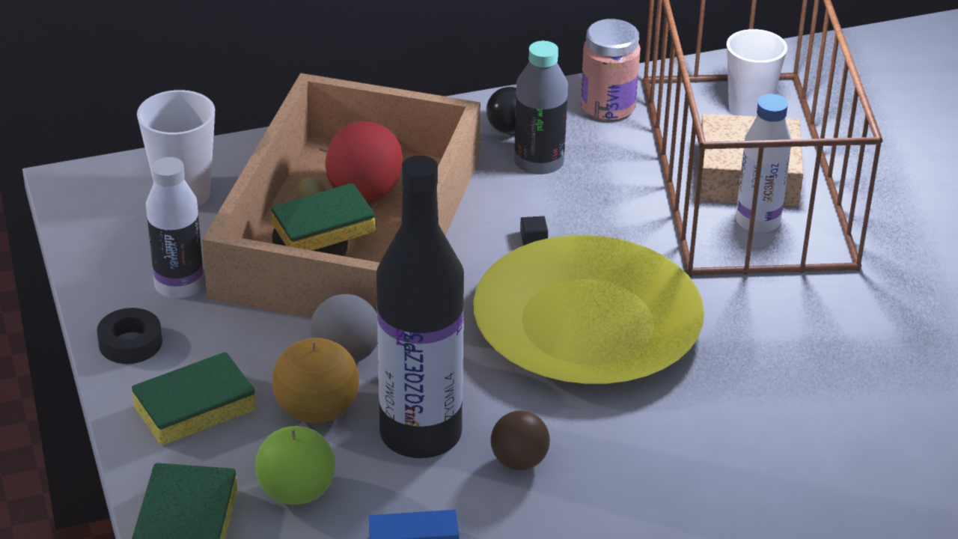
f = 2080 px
- Compare the depth of the ball at (520, 440) and the jar at (610, 69); which is closer to the camera?
- The ball.
- Give me the range from the camera to the spot at (106, 533). I need it in cm. No need to be exact. Spell it out.
- Three hundred four centimetres.
- what depth is the bottle at (420, 325) at
I need it in cm. No need to be exact. Spell it out.
- One hundred seventy-nine centimetres.
